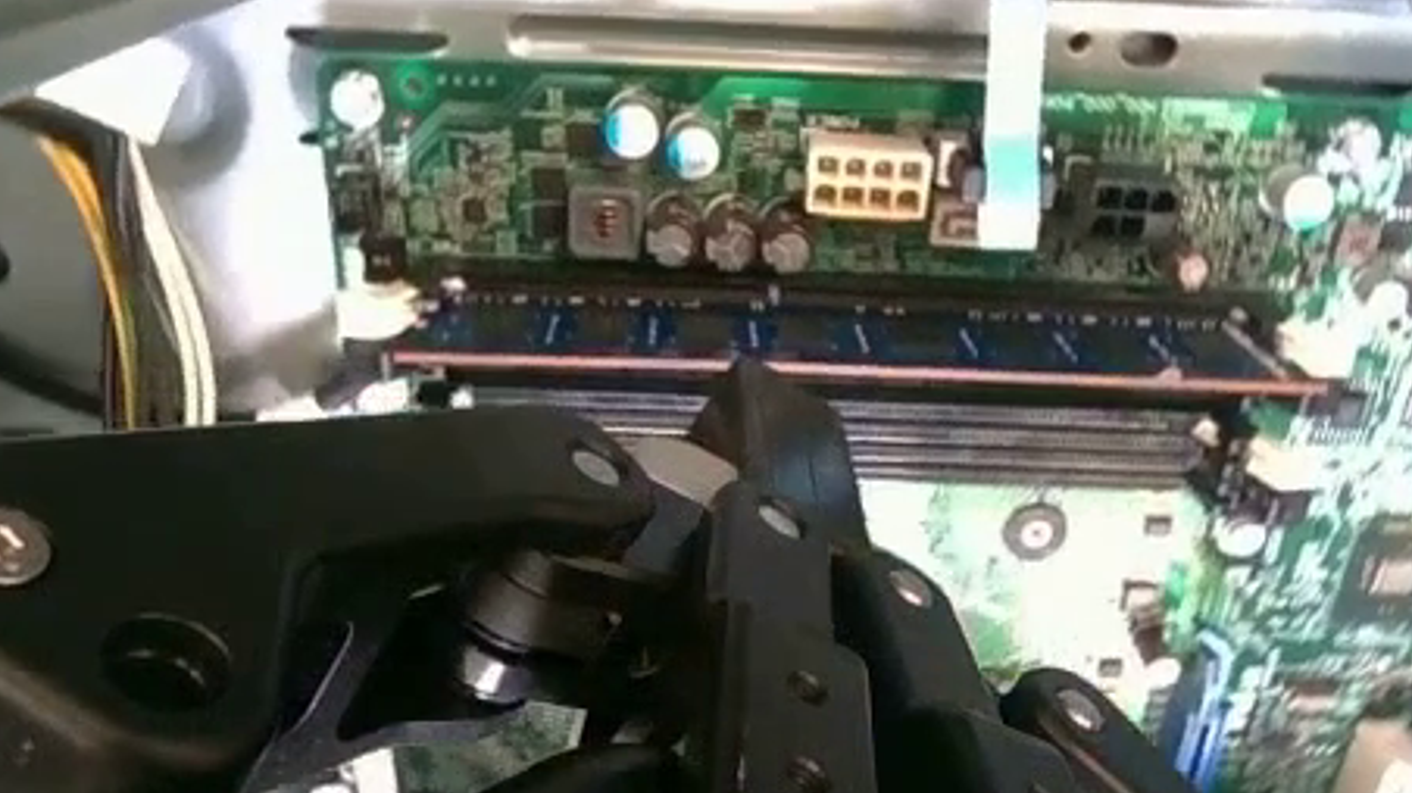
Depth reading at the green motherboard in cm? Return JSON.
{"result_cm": 21.2}
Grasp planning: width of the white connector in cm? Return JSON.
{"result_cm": 1.3}
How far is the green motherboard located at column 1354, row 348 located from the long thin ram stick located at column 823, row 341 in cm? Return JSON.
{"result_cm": 9.8}
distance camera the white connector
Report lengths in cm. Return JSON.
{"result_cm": 18.6}
